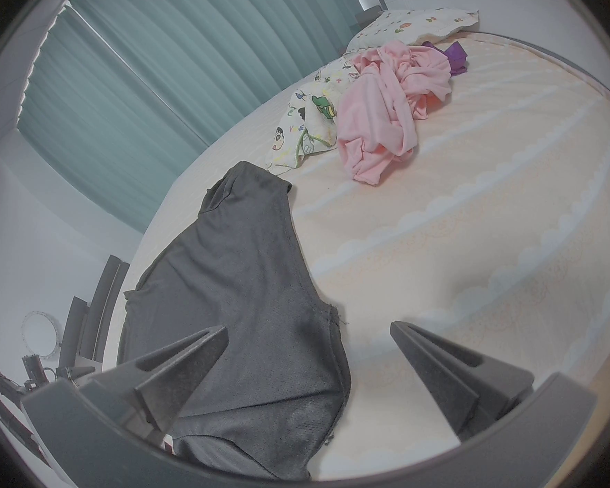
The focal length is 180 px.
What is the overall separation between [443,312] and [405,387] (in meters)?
0.052

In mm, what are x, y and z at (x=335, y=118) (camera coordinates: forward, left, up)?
(217, -43, 176)

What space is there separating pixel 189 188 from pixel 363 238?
76.3 centimetres

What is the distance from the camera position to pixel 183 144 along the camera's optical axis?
4.224 feet

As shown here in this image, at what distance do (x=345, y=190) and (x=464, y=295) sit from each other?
0.148m

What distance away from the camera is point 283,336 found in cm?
13.5

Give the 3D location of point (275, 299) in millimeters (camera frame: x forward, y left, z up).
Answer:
(160, 27, -51)

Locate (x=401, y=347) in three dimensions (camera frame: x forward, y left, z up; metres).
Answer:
(0.081, -0.051, -0.056)

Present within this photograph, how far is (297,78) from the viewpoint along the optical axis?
1.077 meters

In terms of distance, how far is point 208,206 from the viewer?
352mm

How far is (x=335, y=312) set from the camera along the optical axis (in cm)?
12.9

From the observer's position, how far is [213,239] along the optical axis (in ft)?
0.911

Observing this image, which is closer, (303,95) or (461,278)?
(461,278)

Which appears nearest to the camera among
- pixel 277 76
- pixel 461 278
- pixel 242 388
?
pixel 461 278

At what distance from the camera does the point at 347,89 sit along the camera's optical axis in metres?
0.175

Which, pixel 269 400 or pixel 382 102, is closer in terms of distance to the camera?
pixel 269 400

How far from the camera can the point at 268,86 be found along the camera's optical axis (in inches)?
42.84

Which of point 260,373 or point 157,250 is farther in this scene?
point 157,250

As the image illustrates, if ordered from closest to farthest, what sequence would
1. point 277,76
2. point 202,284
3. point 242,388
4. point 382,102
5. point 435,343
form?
point 435,343 → point 242,388 → point 382,102 → point 202,284 → point 277,76

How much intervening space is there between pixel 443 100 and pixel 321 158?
0.205 metres

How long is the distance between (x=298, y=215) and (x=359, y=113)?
13.6cm

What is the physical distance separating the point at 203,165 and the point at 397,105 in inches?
34.34

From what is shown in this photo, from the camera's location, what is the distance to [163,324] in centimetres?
24.5
